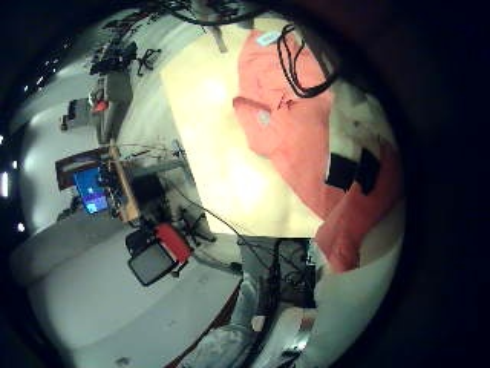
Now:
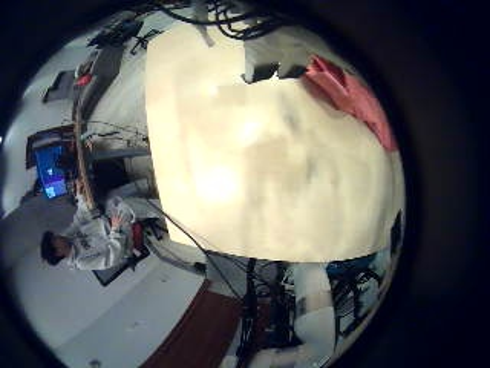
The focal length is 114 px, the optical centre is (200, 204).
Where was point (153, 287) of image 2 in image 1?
[192, 287]
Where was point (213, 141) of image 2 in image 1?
[234, 154]
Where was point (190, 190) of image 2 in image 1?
[223, 190]
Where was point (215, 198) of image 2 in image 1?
[241, 193]
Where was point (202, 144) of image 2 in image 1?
[227, 157]
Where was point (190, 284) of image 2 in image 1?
[227, 283]
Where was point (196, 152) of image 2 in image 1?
[223, 163]
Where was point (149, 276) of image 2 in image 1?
[188, 278]
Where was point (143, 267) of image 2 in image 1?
[182, 270]
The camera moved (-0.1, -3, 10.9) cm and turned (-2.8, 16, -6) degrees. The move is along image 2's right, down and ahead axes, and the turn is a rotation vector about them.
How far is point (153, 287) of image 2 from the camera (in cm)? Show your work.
Same point in image 1: (192, 287)
Lens distortion: too large to triangulate
Depth ≈ 130.5 cm
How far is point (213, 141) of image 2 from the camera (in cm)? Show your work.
Same point in image 1: (234, 154)
Lens distortion: small
With the camera's turn undone = (234, 154) rotated by (2.8, -16, 6) degrees = (207, 152)
Shift in y = 152 − 141 = 11 px
Pixels from centre = 152 − 204 = -52 px
Depth = (focal length × move down − pixels from centre × move ahead) / shift = (114 × (-3) − (-52) × 10.9) / 11 = (-342 − (-566.8)) / 11 = 224.8 / 11 = 20.4 cm
